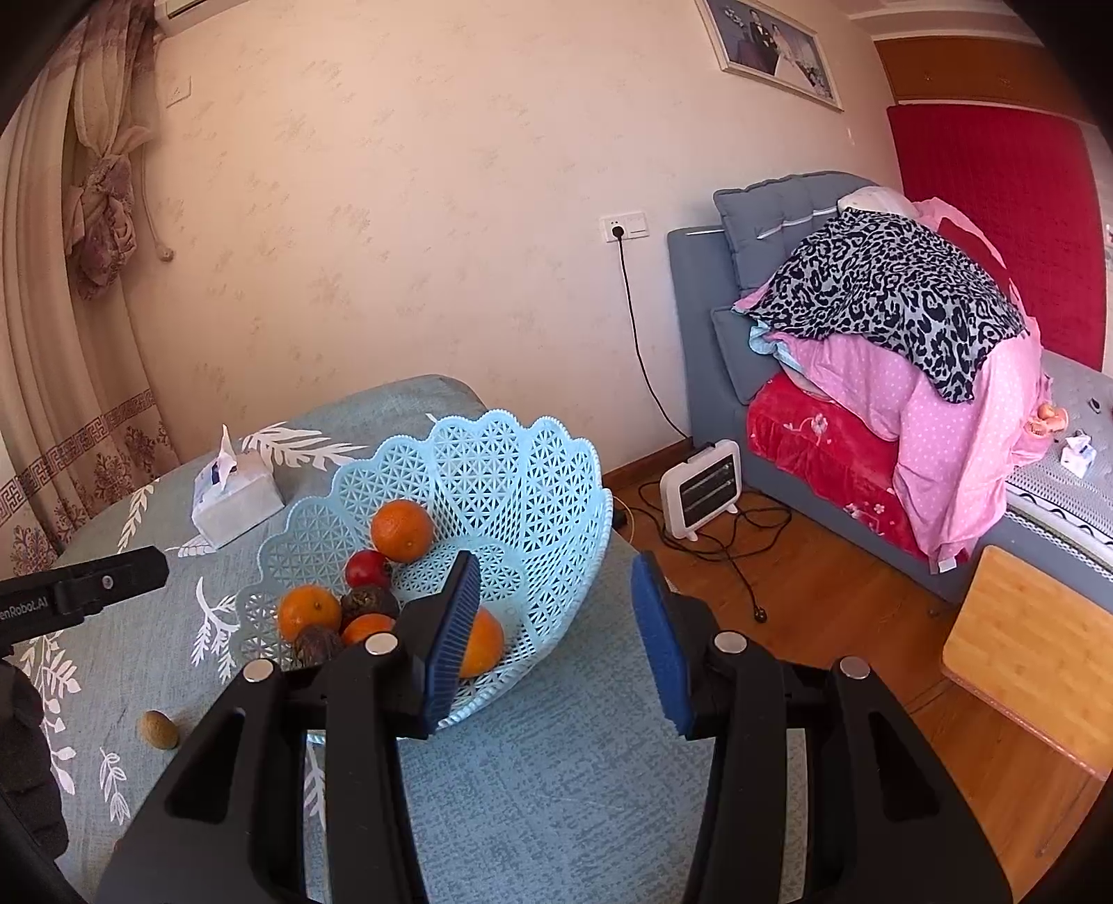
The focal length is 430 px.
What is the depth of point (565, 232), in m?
1.178
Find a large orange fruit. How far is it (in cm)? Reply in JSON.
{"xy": [403, 528], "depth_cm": 24.0}
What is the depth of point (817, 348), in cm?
100.3
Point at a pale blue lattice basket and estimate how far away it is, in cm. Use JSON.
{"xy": [515, 494], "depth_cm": 25.9}
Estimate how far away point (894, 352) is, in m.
0.744
